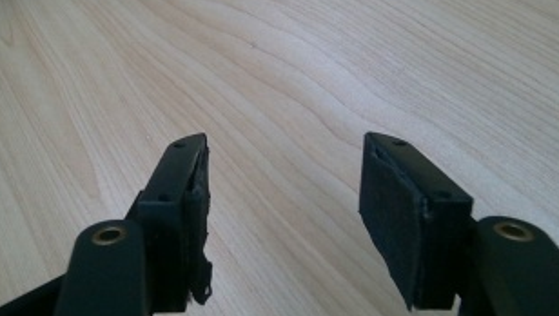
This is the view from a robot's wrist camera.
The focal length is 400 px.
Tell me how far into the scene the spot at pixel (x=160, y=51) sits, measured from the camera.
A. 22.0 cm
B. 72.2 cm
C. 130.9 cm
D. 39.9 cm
A
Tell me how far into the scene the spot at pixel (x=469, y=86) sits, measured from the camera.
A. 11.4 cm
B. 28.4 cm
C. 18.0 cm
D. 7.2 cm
C
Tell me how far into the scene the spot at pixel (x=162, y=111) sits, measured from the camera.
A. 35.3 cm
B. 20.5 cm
B
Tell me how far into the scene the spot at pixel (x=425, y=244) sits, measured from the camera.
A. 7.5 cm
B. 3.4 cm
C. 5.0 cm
A
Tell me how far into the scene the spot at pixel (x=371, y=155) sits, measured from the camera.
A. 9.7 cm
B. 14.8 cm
A
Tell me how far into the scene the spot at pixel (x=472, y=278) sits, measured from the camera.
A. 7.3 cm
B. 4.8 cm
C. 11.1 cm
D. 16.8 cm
A
